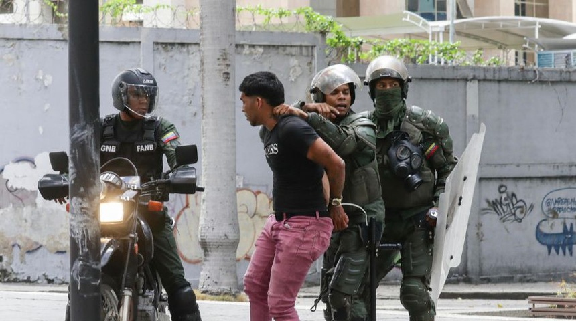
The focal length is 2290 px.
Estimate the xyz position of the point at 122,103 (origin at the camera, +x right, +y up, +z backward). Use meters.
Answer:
(-1.00, 0.34, -13.82)

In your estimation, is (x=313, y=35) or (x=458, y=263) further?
(x=313, y=35)

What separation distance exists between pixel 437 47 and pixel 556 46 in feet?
37.4

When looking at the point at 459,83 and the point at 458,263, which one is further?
the point at 459,83

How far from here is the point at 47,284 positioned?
88.3ft

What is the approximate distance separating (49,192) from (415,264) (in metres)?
2.76

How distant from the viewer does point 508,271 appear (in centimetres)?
3175

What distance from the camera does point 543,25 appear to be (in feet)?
176

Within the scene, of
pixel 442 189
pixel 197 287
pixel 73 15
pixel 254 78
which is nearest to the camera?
pixel 73 15

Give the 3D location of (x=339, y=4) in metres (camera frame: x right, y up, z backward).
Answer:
(1.63, 4.90, -71.75)

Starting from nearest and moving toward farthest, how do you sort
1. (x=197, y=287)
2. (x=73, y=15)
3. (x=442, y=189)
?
(x=73, y=15) < (x=442, y=189) < (x=197, y=287)

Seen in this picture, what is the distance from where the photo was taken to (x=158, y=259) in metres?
13.8

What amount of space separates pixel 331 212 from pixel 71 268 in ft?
8.84

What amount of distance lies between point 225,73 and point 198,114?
14.6 ft

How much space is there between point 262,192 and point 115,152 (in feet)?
48.1

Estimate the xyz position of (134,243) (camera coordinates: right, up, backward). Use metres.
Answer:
(-0.84, -0.45, -12.59)

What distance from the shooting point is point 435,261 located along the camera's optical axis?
1468cm

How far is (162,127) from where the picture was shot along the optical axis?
14.1 meters

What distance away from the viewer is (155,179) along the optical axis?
1405cm

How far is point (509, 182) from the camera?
31672 millimetres

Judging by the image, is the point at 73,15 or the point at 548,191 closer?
the point at 73,15

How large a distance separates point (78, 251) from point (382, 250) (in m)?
4.24

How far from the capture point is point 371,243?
1380 cm
